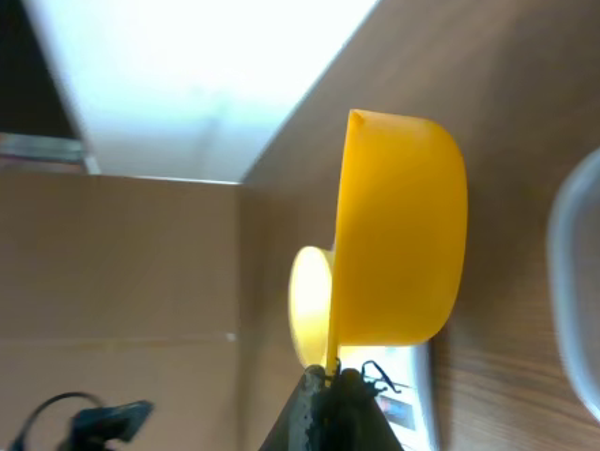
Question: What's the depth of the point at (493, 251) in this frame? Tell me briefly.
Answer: 0.313 metres from the camera.

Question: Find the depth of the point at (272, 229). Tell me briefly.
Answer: Approximately 0.882 metres.

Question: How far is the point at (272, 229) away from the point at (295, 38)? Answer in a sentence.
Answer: The distance is about 0.394 metres.

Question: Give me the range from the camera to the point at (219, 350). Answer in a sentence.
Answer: I'd estimate 1.156 metres.

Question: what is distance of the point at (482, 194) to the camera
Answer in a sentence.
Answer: Its depth is about 0.327 metres.

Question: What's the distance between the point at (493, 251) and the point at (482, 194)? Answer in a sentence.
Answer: It's about 0.045 metres.

